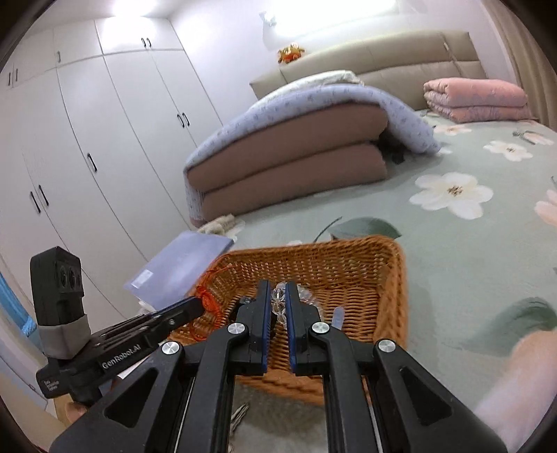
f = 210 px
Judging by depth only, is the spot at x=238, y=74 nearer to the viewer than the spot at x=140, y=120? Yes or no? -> No
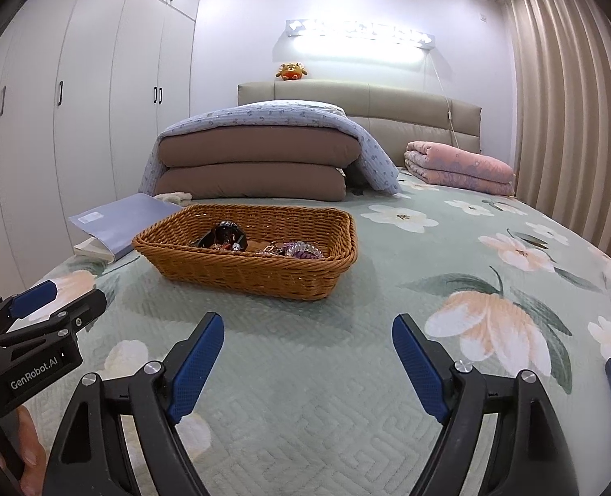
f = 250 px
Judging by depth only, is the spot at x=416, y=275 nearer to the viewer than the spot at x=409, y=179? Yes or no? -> Yes
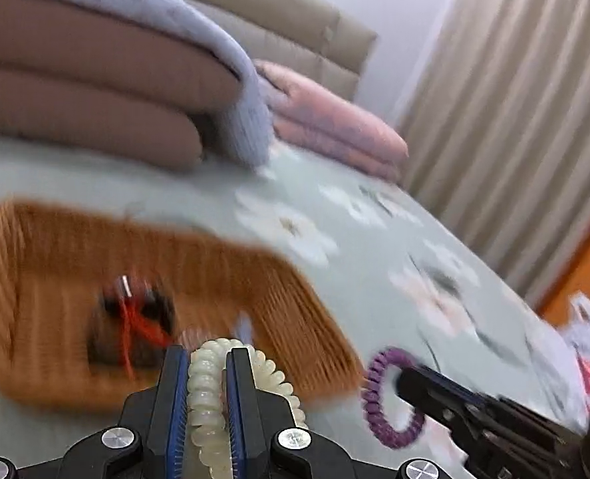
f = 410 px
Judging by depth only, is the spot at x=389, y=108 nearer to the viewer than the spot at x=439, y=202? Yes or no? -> No
